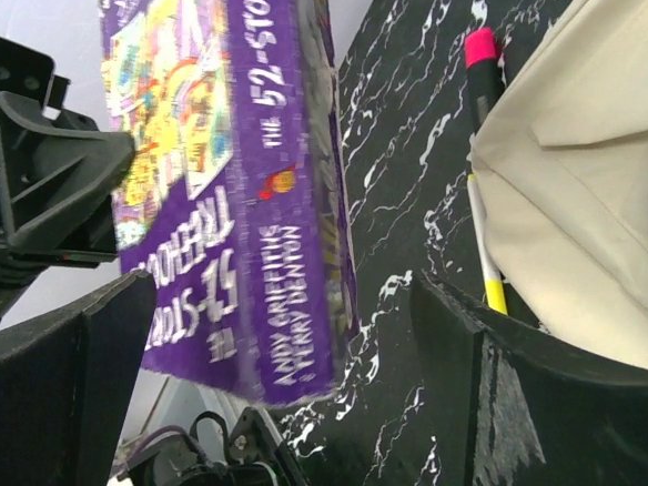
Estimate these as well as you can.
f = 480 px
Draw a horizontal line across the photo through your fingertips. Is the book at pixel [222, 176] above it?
Yes.
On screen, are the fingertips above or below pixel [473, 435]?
Above.
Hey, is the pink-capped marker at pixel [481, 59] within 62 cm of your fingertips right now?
Yes.
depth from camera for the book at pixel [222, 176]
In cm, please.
About 13.4 cm.
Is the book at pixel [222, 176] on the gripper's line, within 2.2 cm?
No.
